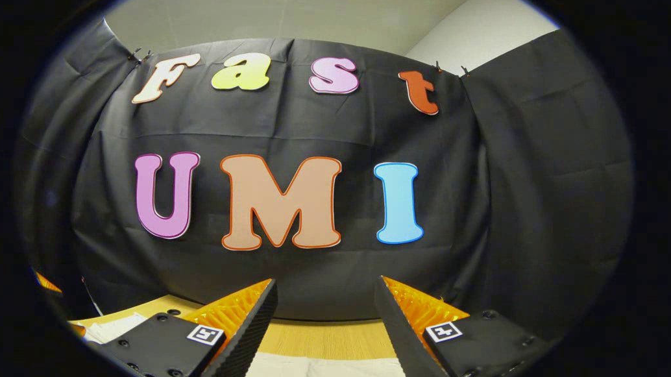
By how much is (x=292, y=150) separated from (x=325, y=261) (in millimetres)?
386

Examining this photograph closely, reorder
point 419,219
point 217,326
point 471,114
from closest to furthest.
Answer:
point 217,326 → point 419,219 → point 471,114

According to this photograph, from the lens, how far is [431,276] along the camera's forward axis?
612 mm

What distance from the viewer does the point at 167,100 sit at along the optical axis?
535 millimetres

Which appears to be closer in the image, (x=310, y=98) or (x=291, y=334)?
(x=291, y=334)

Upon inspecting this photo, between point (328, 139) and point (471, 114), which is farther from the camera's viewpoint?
point (471, 114)

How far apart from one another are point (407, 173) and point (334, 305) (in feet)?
1.780

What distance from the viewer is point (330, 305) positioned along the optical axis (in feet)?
1.808

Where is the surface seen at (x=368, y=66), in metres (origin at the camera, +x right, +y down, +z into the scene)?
(0.143, -0.576, 0.721)

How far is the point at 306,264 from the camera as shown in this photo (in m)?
0.562

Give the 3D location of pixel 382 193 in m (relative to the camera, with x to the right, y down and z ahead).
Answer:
(0.148, 0.016, 0.638)

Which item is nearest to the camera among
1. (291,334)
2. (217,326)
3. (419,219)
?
(217,326)

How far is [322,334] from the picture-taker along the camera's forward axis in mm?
486

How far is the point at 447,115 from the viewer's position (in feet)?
2.543

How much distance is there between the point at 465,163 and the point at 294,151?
67.6 centimetres

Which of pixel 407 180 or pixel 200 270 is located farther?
pixel 407 180

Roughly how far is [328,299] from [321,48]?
1.093m

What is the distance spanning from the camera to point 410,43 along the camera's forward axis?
1.351m

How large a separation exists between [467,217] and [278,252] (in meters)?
0.708

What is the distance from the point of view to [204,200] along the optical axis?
51.6 cm

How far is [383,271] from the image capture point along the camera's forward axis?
0.582 meters

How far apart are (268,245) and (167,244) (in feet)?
1.095

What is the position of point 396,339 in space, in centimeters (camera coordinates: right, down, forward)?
(3.6, 9.6, 8.4)
